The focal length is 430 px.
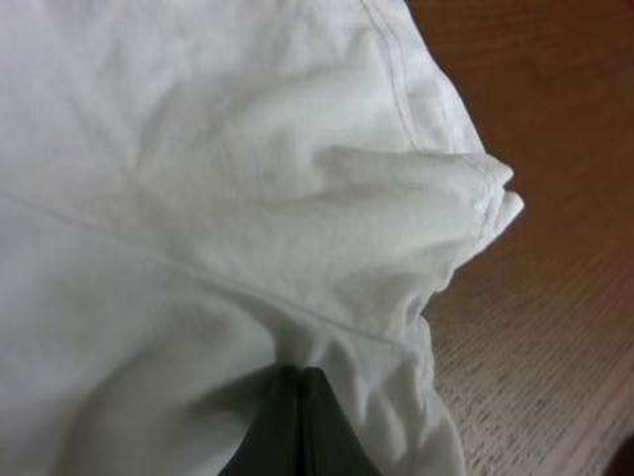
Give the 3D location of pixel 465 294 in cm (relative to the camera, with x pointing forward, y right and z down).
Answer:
(14.7, 5.1, 1.9)

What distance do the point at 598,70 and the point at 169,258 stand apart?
0.293m

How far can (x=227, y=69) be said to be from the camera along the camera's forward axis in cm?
12.2

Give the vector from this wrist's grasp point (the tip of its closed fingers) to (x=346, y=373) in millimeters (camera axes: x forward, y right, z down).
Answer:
(11, 11, 0)

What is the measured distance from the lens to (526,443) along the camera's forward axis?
0.458 feet

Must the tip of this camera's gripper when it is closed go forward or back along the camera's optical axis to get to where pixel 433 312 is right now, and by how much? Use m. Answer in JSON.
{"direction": "forward", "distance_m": 0.042}

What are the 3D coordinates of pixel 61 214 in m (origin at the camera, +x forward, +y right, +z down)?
(0.089, -0.054, -0.005)

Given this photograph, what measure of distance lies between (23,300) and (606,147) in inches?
10.88

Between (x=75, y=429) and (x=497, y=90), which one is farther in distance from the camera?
(x=497, y=90)

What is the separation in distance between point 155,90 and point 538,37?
226 millimetres

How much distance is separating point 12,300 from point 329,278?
7.0 cm

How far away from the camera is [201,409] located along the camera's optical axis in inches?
3.60

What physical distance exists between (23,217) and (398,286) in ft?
0.302

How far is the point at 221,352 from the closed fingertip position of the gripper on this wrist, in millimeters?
20

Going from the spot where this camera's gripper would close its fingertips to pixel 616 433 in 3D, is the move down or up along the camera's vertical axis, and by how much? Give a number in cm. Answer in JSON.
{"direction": "down", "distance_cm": 4.0}

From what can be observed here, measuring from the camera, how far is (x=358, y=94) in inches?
5.57

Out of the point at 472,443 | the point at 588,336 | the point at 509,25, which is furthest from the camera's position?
the point at 509,25

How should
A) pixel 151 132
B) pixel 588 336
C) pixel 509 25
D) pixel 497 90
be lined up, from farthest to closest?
pixel 509 25 → pixel 497 90 → pixel 588 336 → pixel 151 132

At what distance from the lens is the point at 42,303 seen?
0.274ft

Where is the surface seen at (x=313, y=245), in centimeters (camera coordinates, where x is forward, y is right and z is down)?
(11.4, -0.1, 0.2)

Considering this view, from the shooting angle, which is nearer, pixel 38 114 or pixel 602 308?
pixel 38 114

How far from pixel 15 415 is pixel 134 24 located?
0.096 m

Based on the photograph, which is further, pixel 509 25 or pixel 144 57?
pixel 509 25

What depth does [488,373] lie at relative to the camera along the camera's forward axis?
141 mm

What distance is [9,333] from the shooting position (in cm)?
7.9

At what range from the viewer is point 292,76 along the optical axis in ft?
0.434

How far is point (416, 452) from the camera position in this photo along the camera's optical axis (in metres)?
0.108
